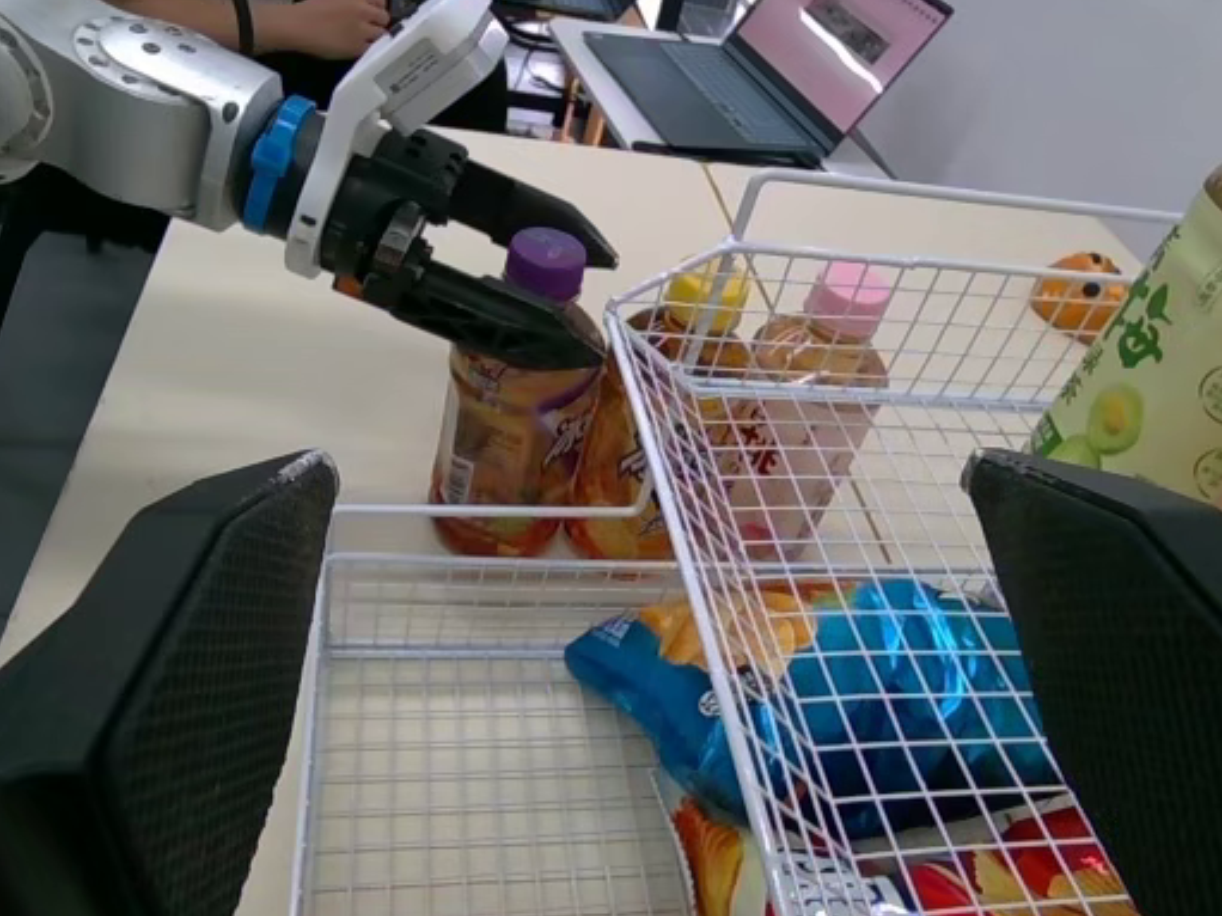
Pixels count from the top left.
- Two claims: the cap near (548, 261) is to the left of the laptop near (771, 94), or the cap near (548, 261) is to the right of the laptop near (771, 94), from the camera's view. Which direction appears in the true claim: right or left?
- Left
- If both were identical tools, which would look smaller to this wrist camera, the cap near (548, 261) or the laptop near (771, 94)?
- The laptop
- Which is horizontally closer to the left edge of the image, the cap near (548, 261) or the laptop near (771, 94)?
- The cap
